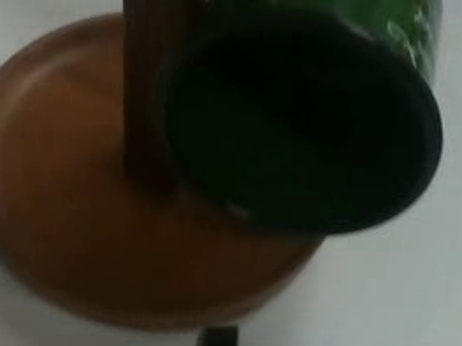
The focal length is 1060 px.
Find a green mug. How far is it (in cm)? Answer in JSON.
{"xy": [301, 115], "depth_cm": 36.7}
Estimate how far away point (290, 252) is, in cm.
40.7
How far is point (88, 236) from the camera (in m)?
0.398
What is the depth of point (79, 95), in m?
0.437
